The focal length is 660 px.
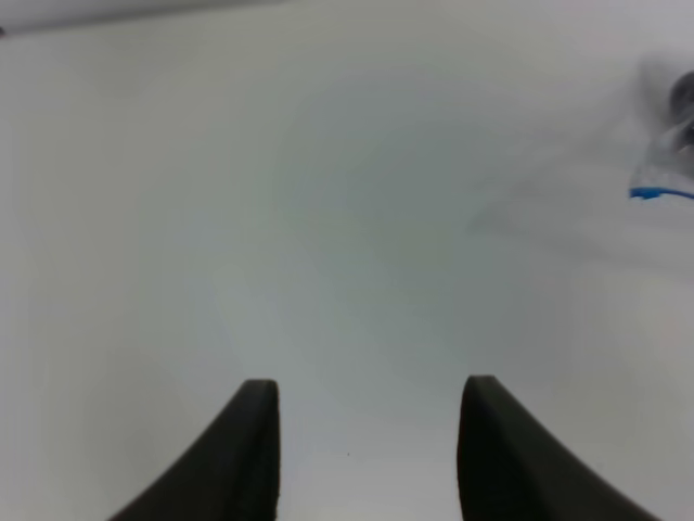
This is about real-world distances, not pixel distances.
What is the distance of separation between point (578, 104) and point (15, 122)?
0.489m

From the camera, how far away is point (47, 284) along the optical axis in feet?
1.723

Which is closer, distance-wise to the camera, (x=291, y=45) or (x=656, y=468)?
(x=656, y=468)

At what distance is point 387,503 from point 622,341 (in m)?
0.208

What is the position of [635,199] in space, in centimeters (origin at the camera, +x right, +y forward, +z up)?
(22.5, 52.7, 5.2)

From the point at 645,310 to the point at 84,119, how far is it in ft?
1.610

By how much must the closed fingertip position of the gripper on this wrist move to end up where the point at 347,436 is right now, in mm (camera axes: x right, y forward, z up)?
(-7, 349, -93)

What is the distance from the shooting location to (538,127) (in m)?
0.554

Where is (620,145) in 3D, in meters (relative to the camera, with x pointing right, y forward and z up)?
(0.219, 0.544, 0.097)

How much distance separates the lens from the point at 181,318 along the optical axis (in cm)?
50.9

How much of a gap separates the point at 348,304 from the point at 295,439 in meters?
0.107

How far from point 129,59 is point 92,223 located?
0.167 m

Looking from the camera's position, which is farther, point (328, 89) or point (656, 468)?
point (328, 89)

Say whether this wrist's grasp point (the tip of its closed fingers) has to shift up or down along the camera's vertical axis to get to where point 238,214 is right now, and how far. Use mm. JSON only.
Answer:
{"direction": "up", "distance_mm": 71}

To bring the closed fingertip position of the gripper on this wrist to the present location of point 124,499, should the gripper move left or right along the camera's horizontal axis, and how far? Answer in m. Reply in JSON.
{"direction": "left", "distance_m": 0.164}

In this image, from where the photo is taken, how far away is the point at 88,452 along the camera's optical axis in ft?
1.568

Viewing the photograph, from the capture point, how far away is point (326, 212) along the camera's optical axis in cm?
53.6

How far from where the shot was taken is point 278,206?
1.772ft

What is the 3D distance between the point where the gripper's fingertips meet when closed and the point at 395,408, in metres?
0.363

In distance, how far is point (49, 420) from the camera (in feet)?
1.598

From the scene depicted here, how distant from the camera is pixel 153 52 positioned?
608 millimetres

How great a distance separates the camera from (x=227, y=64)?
0.598 metres

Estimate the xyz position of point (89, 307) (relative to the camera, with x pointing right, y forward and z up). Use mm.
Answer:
(-205, 516, -34)

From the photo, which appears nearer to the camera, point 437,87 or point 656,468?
point 656,468

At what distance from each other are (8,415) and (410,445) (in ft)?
0.973
